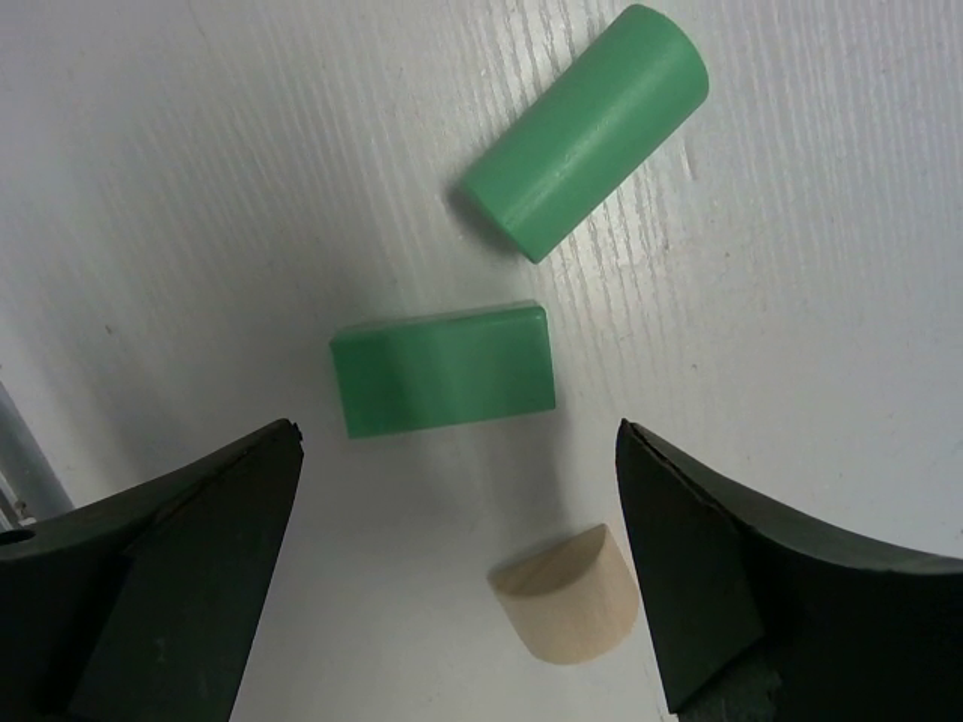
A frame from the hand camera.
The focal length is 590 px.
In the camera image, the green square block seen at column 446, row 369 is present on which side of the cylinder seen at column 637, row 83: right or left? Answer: Left.
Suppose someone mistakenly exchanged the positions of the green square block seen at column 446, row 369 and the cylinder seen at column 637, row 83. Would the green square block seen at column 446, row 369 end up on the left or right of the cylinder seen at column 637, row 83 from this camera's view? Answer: Right.
